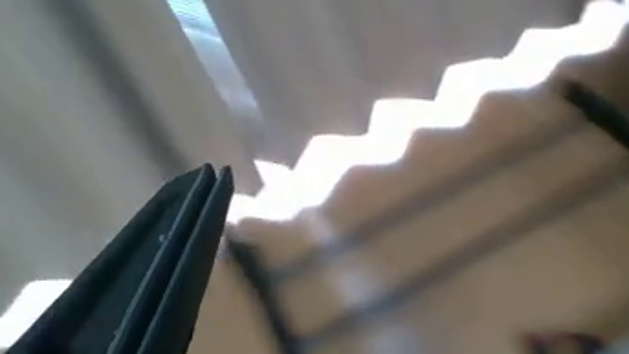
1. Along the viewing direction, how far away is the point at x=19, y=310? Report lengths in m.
Roughly 1.235 m.
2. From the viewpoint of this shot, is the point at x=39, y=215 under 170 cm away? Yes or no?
yes
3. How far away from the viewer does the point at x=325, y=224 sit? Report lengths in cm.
Approximately 114.4 cm.
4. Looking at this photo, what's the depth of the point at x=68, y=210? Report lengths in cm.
Estimated at 113.8 cm.
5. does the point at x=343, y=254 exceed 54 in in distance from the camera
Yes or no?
no
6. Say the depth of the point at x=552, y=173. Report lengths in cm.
It's 104.3 cm away.
